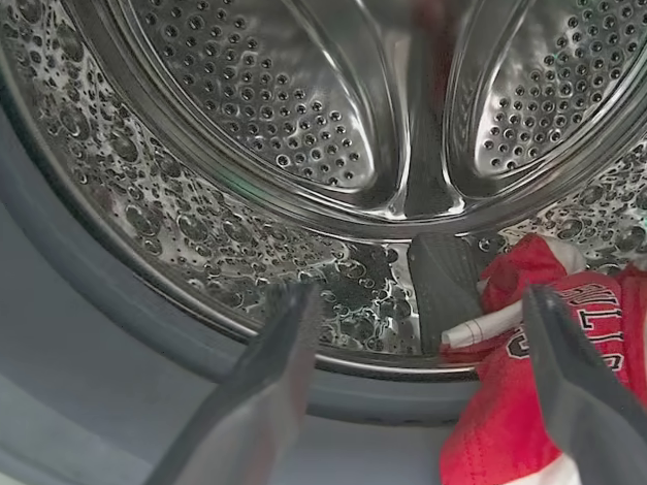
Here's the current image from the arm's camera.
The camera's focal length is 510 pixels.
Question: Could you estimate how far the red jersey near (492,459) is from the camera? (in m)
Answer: 0.175

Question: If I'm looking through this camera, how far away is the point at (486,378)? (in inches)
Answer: 8.2

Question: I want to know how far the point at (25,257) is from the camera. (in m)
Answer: 0.137

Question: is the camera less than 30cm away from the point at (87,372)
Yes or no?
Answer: Yes

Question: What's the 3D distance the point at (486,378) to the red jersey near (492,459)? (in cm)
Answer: 4.0

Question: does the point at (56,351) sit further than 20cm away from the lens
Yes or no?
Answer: No

